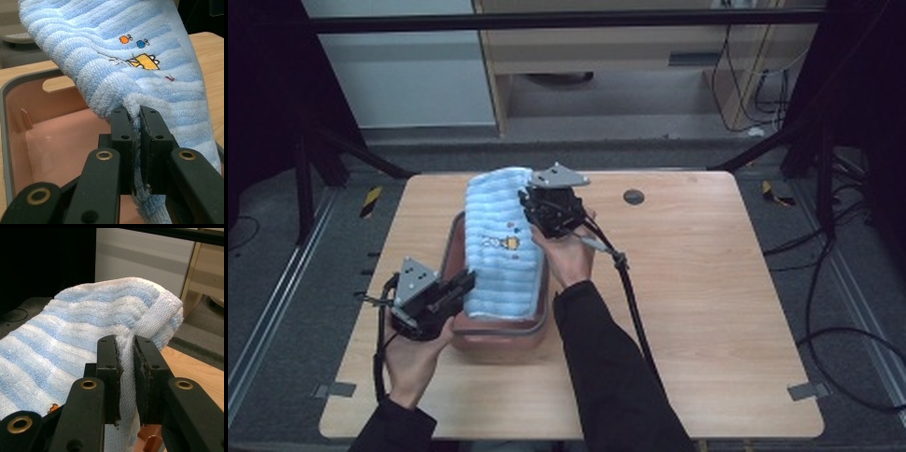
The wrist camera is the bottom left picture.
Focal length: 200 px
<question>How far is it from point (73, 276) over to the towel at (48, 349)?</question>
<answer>about 133.2 cm</answer>
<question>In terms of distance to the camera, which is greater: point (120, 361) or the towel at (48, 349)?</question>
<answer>the towel at (48, 349)</answer>
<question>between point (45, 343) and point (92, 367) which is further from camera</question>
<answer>point (45, 343)</answer>
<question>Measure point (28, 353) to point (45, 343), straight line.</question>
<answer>about 1.7 cm</answer>
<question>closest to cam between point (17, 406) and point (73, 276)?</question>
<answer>point (17, 406)</answer>
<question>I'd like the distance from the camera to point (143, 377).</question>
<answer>about 8.4 cm</answer>
